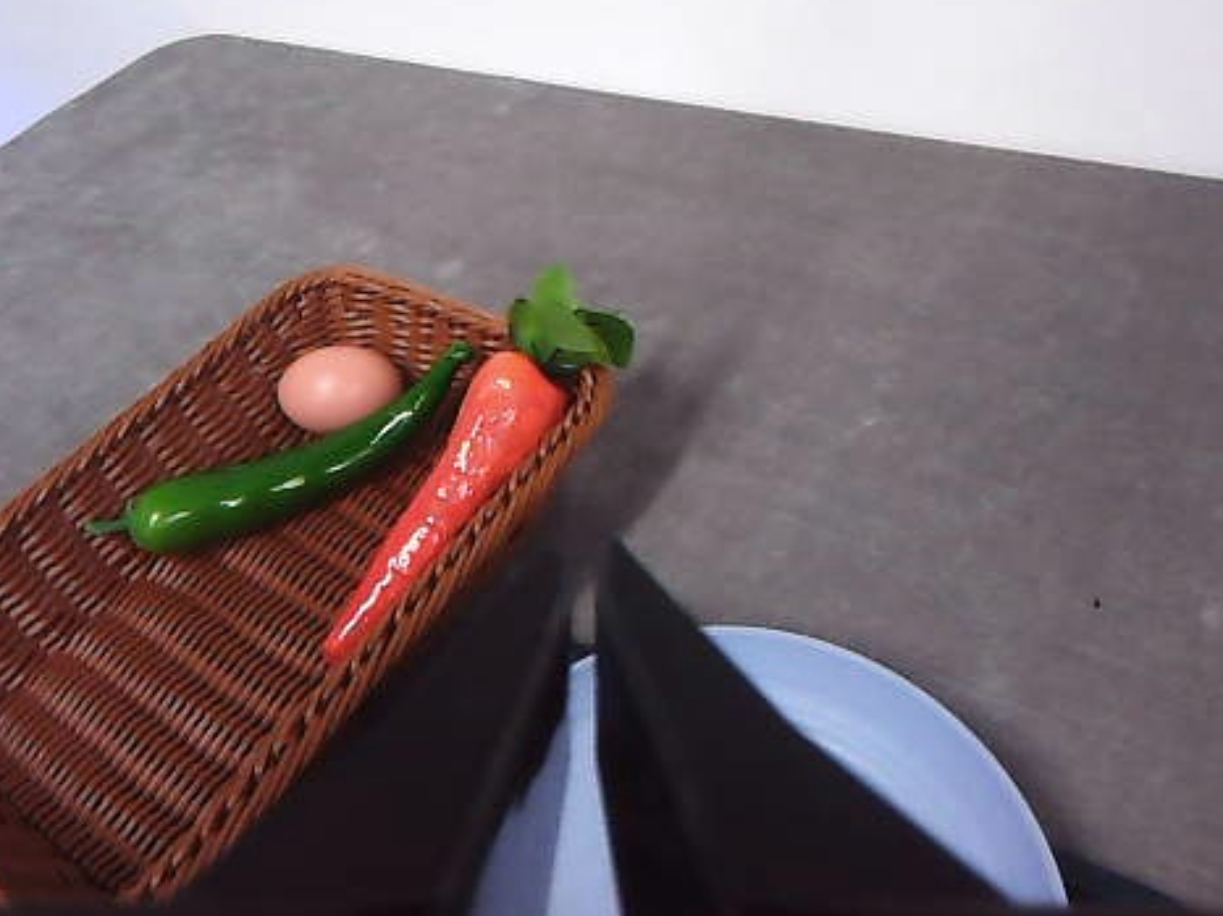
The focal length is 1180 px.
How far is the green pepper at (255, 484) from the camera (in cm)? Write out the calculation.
Physical size ≈ 14.0 cm
Edges: (137, 541), (445, 395)
Size in pixels = √((445 − 137)² + (541 − 395)²) = 341 px
Depth = focal length × physical size ÷ size in pixels = 1180 × 14.0 ÷ 341 = 48.4 cm
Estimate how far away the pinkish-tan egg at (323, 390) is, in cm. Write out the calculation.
Physical size ≈ 5.2 cm
Edges: (283, 410), (386, 359)
Size in pixels = √((386 − 283)² + (410 − 359)²) = 115 px
Depth = focal length × physical size ÷ size in pixels = 1180 × 5.2 ÷ 115 = 53.4 cm
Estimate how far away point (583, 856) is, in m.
0.40
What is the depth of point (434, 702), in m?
0.09
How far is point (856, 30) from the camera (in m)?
0.69
